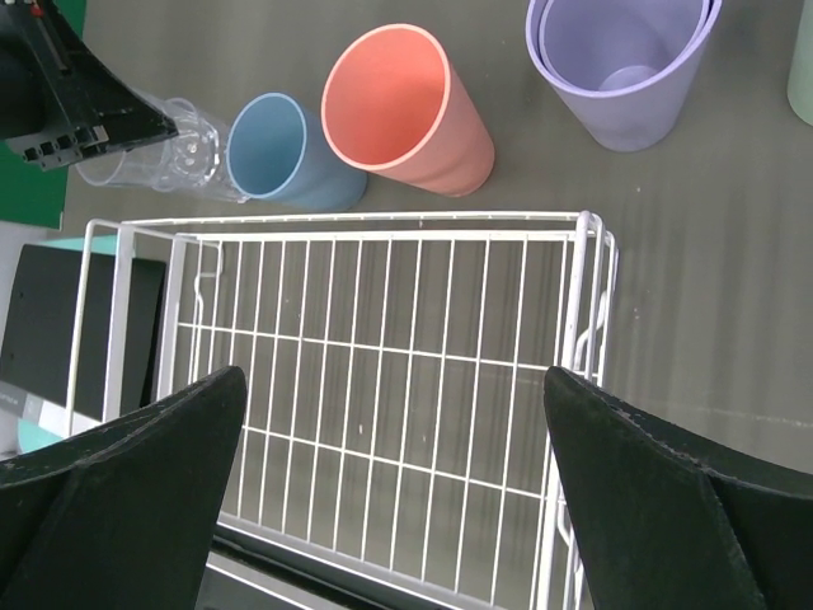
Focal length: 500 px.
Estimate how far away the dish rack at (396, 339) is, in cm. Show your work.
True size ≈ 29.9 cm
Edge pixels: (346, 214), (346, 569)
Apparent size = 569 - 214 = 355 px
Depth = focal length * true size / apparent size = 500 * 29.9 / 355 = 42.1 cm
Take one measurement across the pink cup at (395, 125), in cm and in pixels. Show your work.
True size ≈ 8.5 cm
Edge pixels: (339, 157), (464, 88)
Apparent size = sqrt((464 - 339)^2 + (157 - 88)^2) = 143 px
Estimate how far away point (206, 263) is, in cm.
53.5
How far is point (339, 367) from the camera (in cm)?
44.8
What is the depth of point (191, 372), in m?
0.534
